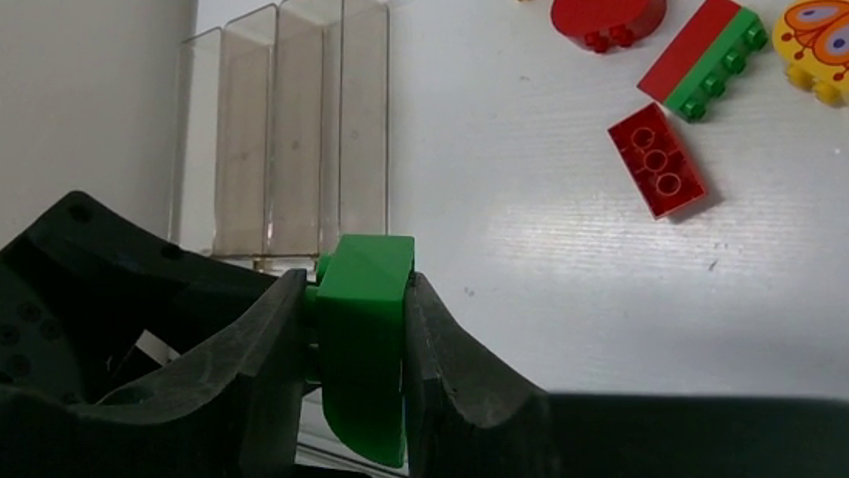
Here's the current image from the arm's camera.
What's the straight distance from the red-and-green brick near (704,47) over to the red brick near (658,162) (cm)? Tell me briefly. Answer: Going straight from the red-and-green brick near (704,47) to the red brick near (658,162) covers 6.9 centimeters.
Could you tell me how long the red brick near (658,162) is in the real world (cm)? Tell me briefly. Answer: Measured end to end, the red brick near (658,162) is approximately 6.2 centimeters.
